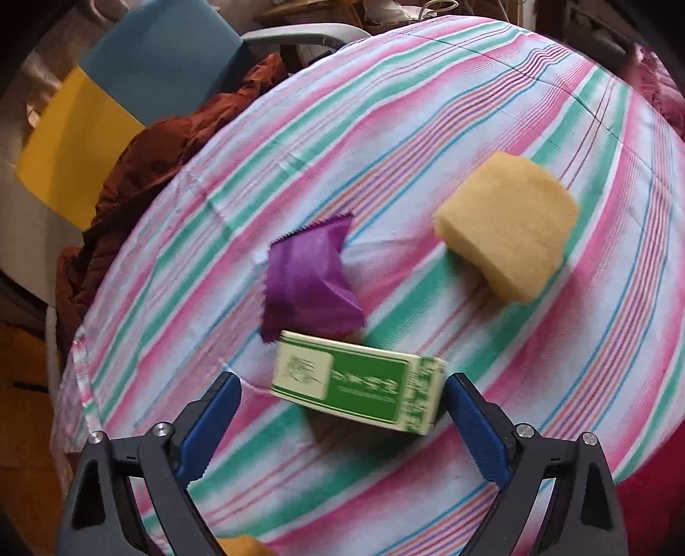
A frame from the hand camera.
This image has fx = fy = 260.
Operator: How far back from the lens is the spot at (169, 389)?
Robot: 168 mm.
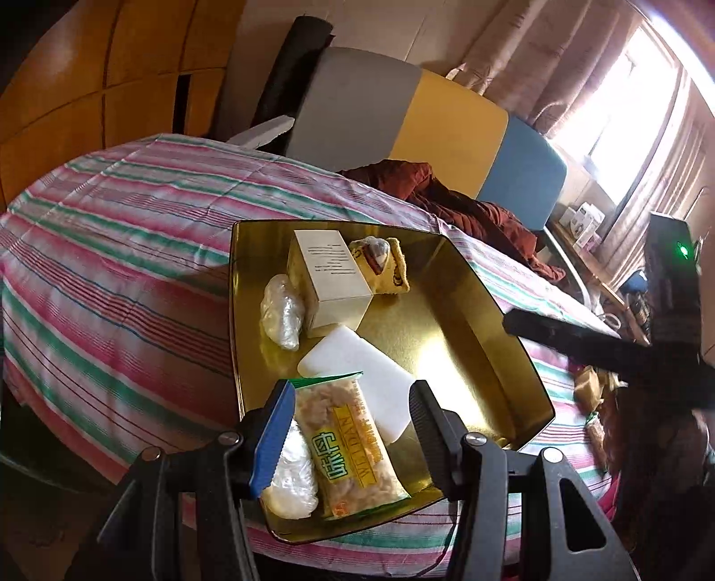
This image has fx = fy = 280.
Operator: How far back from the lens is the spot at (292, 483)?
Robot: 137 mm.
